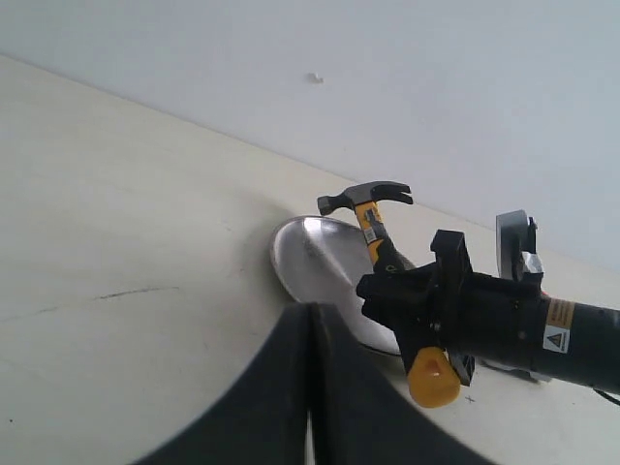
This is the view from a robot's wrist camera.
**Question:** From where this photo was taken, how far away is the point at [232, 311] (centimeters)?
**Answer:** About 39.3 centimeters.

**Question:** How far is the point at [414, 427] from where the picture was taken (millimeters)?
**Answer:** About 67 millimeters.

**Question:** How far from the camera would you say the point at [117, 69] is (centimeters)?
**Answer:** About 61.3 centimeters.

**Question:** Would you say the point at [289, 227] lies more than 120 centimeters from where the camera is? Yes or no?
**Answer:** No.

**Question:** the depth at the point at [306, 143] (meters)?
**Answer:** About 0.699 meters.

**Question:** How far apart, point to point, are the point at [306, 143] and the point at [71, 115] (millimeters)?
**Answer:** About 308 millimeters.

